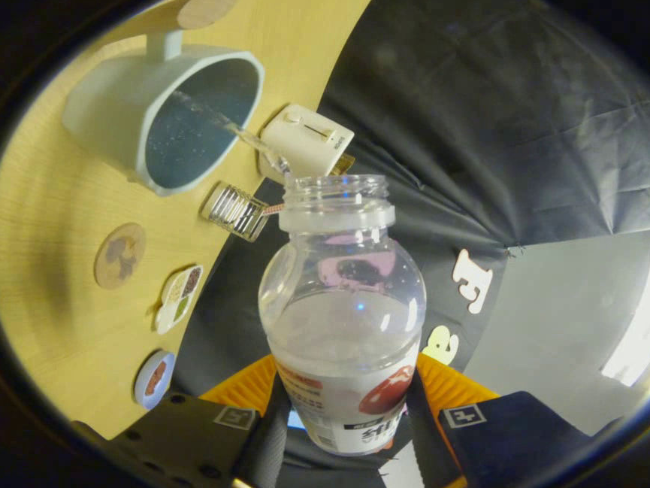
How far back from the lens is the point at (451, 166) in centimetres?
95
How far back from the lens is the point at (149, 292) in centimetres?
32
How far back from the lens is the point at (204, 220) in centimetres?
42
